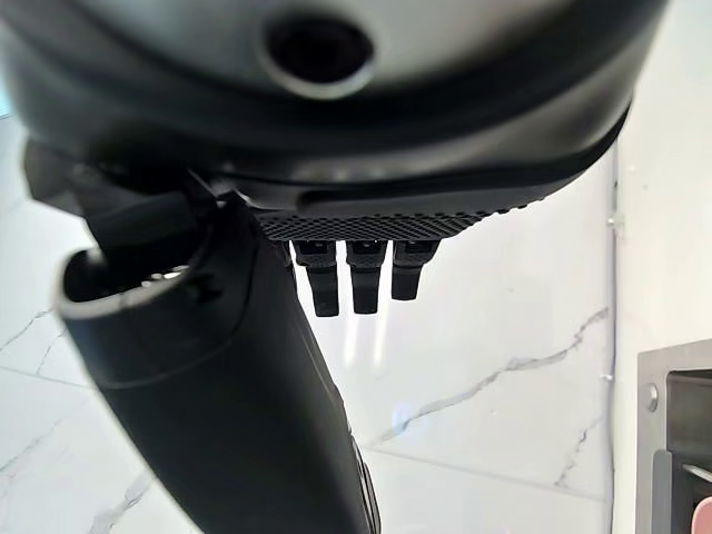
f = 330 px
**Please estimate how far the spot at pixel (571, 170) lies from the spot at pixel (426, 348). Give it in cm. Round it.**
37 cm

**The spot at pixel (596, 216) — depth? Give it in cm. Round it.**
39 cm

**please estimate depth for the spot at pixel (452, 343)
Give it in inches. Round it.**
16 in

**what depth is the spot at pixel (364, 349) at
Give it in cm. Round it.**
43 cm

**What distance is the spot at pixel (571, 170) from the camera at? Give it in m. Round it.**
0.06 m

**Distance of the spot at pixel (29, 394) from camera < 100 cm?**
yes

